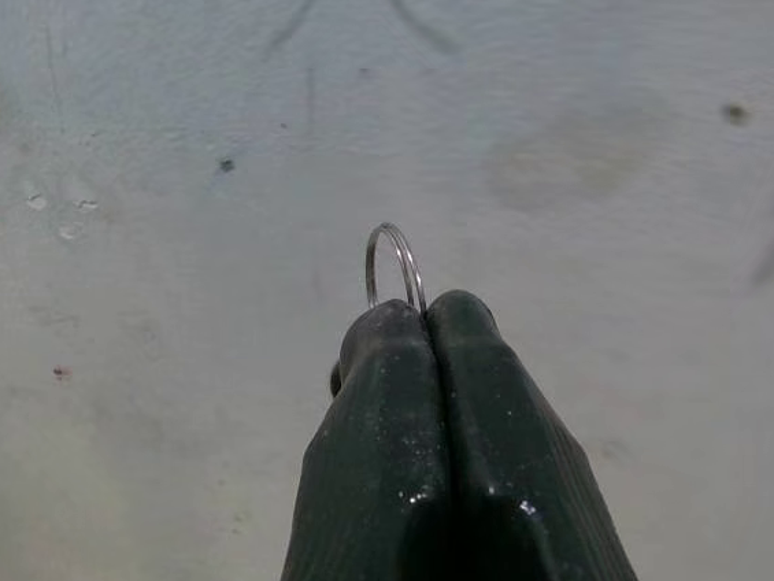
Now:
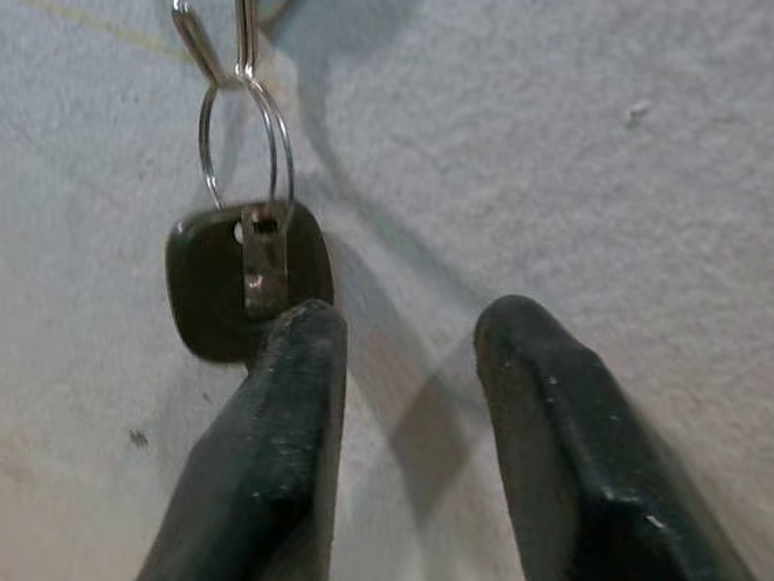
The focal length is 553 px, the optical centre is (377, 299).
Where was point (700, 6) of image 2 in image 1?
out of view
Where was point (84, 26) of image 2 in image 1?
out of view
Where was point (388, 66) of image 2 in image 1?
out of view
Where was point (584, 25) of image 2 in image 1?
out of view
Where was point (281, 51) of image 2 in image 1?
out of view
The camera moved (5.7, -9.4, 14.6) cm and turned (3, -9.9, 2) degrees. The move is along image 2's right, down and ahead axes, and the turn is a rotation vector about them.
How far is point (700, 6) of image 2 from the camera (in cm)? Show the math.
In image 1: out of view, so can't triangulate
Depth by eye: about 7.3 cm
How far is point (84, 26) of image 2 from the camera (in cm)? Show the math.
In image 1: out of view, so can't triangulate
Depth by eye: about 12.0 cm
